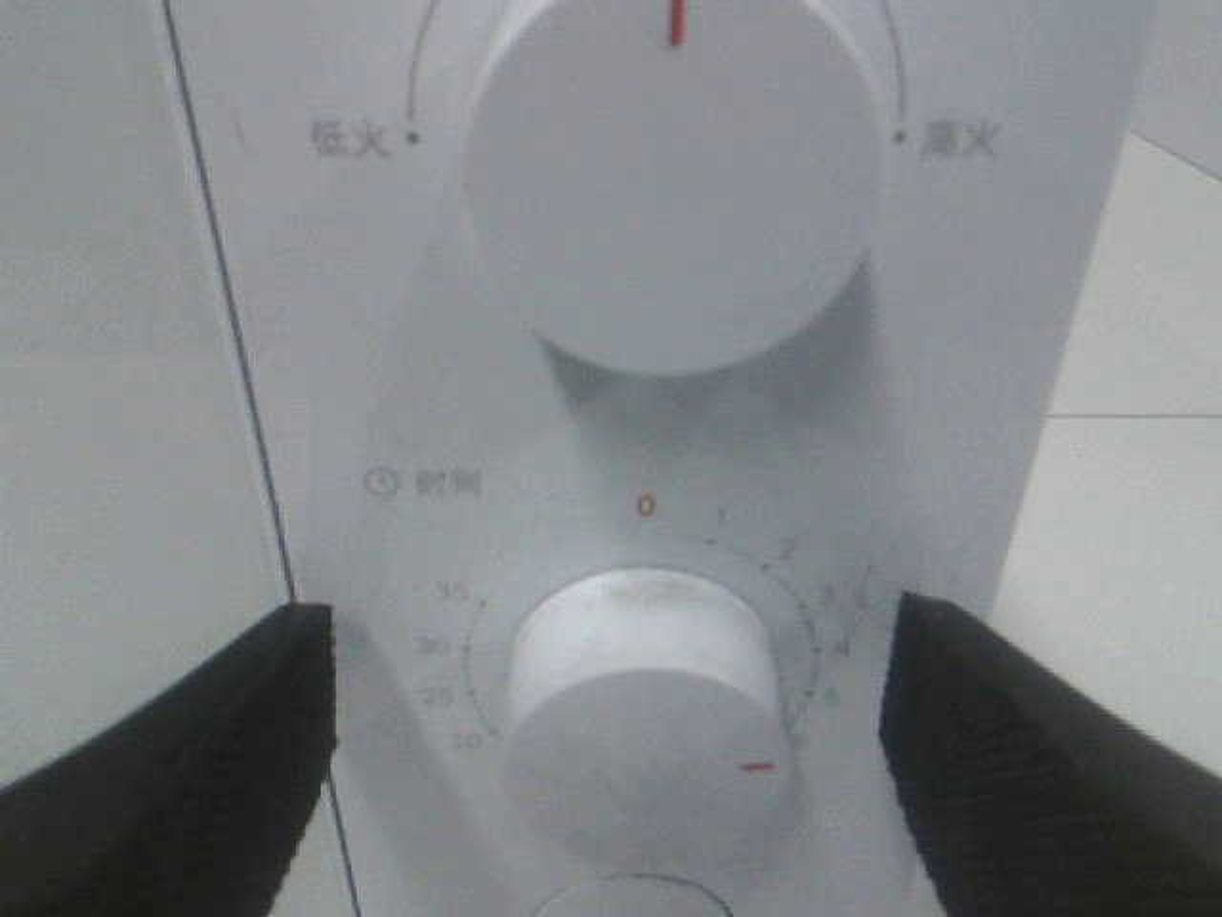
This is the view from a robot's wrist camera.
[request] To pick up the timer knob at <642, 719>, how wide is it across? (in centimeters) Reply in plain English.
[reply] The span of the timer knob at <642, 719> from edge to edge is 3.4 centimeters.
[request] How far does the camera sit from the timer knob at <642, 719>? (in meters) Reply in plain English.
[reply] The camera is separated from the timer knob at <642, 719> by 0.114 meters.
